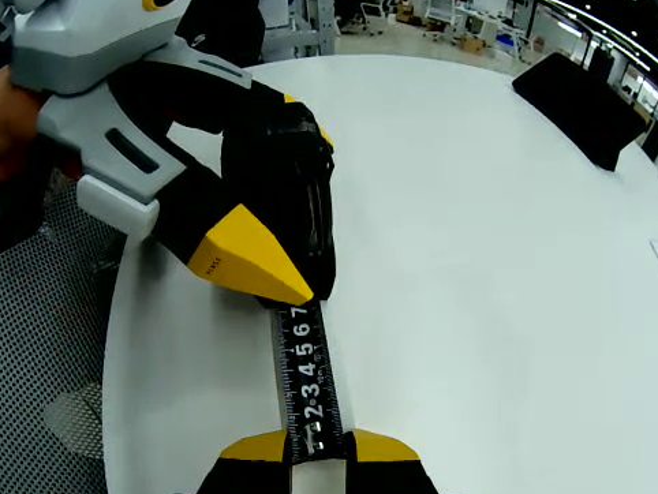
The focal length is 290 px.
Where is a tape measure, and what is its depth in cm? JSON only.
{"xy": [309, 392], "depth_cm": 11.7}
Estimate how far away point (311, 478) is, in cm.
11.7
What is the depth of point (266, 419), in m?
0.13
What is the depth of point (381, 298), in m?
0.16
